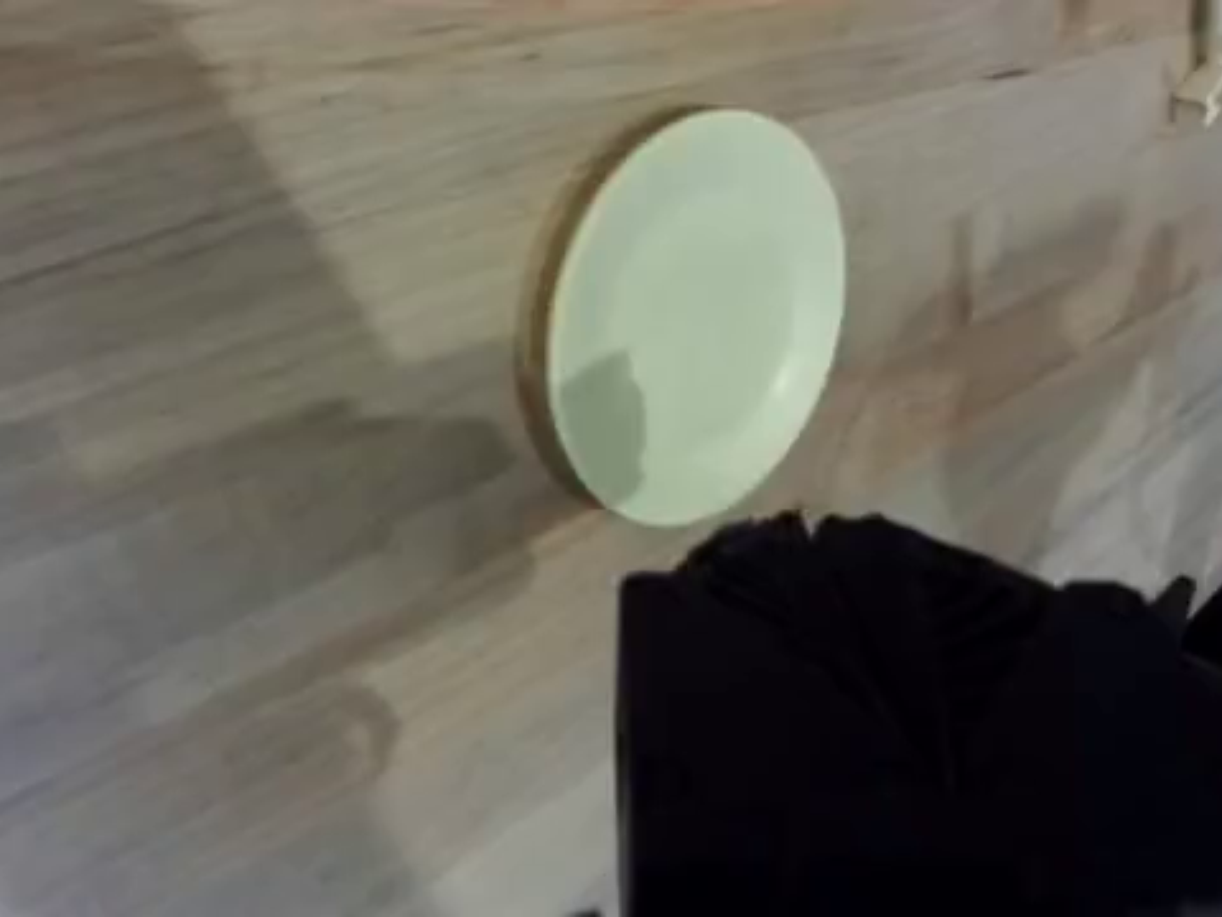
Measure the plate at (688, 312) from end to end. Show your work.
Physical span ≈ 11.2 cm
Endpoints: (616, 513), (750, 112)
Apparent span = √((750 - 616)² + (513 - 112)²) = 423 px
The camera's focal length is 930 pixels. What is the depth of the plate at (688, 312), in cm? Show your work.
Distance from the camera = focal length · physical span / apparent span = 930 · 11.2 / 423 = 24.6 cm
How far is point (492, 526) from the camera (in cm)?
23.7
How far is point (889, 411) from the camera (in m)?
0.347
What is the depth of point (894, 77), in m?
0.289
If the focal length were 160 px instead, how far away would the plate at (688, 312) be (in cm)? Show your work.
Distance from the camera = focal length · physical span / apparent span = 160 · 11.2 / 423 = 4.2 cm
